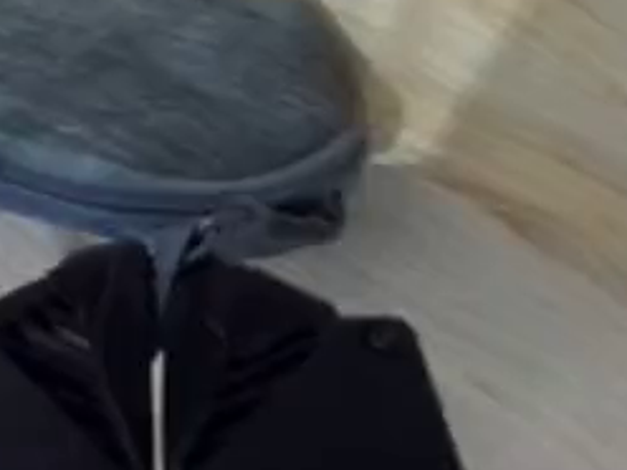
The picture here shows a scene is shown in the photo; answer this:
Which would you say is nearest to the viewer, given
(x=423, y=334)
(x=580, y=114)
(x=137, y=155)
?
(x=137, y=155)

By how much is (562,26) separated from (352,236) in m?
0.083

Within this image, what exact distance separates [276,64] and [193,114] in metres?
0.030

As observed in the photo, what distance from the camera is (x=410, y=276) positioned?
0.954 feet

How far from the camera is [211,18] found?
0.768 ft

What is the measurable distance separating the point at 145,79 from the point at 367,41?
3.34 inches

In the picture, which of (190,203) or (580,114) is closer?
(190,203)

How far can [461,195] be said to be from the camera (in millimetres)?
281

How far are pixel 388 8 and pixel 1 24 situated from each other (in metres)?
0.112

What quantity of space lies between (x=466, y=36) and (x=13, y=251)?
163mm

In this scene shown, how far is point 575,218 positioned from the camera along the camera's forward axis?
0.913 feet

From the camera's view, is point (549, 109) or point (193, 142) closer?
point (193, 142)

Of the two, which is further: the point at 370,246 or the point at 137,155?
the point at 370,246

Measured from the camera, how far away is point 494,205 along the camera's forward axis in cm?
28.1

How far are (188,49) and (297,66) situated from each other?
0.030 meters

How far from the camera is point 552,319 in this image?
0.944ft

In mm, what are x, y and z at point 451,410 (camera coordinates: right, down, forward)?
(41, 54, 301)

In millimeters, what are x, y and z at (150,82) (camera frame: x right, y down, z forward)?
(-37, -35, 210)

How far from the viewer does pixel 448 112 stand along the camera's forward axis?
0.275 m

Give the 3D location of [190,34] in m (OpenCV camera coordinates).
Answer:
(-0.030, -0.050, 0.226)

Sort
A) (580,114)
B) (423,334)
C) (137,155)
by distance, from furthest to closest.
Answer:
(423,334), (580,114), (137,155)

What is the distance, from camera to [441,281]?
0.290m

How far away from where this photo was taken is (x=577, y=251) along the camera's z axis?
0.281 m
